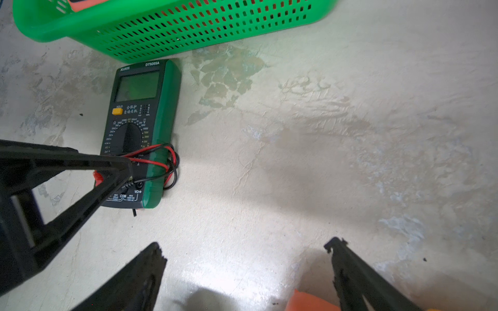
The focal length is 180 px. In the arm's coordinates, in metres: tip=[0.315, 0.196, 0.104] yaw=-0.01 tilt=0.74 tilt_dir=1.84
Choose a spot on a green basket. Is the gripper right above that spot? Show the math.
Green basket: at (137, 30)
Where the gripper would land: (267, 229)
Error right in the image ~ -0.135 m
Error up in the image ~ 0.199 m
Image right, in the arm's axes = (cos(yaw), sin(yaw)) = (cos(-0.01), sin(-0.01)) = (1.000, -0.010)
Image up, in the arm's axes = (-sin(yaw), cos(yaw)) = (0.010, 1.000)
Move = error right * image right + error up * image up = -0.135 * (1.000, -0.010) + 0.199 * (0.010, 1.000) = (-0.133, 0.200) m
Target = tip + move = (0.315, 0.196) + (-0.133, 0.200) = (0.182, 0.396) m
Length of the move = sqrt((-0.133)**2 + 0.200**2) = 0.240 m
Lined up (within 0.02 m)? 0.240 >= 0.02, so no
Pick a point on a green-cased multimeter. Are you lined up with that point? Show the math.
Green-cased multimeter: at (146, 87)
Where the gripper would land: (267, 229)
Error right in the image ~ -0.143 m
Error up in the image ~ 0.151 m
Image right, in the arm's axes = (cos(yaw), sin(yaw)) = (cos(-0.01), sin(-0.01)) = (1.000, -0.010)
Image up, in the arm's axes = (-sin(yaw), cos(yaw)) = (0.010, 1.000)
Move = error right * image right + error up * image up = -0.143 * (1.000, -0.010) + 0.151 * (0.010, 1.000) = (-0.141, 0.152) m
Target = tip + move = (0.315, 0.196) + (-0.141, 0.152) = (0.174, 0.348) m
Length of the move = sqrt((-0.141)**2 + 0.152**2) = 0.207 m
Lined up (within 0.02 m)? 0.207 >= 0.02, so no
